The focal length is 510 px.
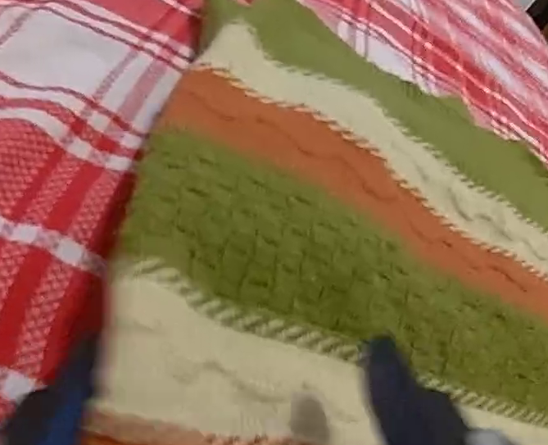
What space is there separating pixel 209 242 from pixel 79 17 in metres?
0.132

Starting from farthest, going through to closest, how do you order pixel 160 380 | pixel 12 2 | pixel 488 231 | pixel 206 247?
pixel 488 231, pixel 12 2, pixel 206 247, pixel 160 380

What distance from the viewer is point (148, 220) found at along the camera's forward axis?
132mm

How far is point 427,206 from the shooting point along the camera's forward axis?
8.48 inches

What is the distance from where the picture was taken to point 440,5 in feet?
1.862

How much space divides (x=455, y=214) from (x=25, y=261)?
0.609 ft

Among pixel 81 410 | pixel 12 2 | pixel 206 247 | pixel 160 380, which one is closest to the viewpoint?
pixel 81 410

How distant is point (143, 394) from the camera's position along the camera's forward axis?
107 millimetres

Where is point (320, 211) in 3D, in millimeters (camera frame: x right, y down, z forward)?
(15, -4, 164)

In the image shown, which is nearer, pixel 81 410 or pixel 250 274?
pixel 81 410

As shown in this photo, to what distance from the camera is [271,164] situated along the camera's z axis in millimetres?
166

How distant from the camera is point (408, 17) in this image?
0.442 meters

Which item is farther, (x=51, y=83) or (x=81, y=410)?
(x=51, y=83)

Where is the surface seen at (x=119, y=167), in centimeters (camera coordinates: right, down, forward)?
(-5.1, -1.8, 15.9)

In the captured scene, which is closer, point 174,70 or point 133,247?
point 133,247

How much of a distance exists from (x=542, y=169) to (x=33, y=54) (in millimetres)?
358

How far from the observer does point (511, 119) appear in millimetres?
440

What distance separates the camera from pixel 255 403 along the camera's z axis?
12.2cm

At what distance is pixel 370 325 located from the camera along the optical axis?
0.522ft

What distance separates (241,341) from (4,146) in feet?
0.308

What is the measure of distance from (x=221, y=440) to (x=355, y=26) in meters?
0.329

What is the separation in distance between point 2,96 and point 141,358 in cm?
10.5

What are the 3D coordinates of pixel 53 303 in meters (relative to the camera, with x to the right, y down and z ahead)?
(-0.057, 0.021, 0.120)
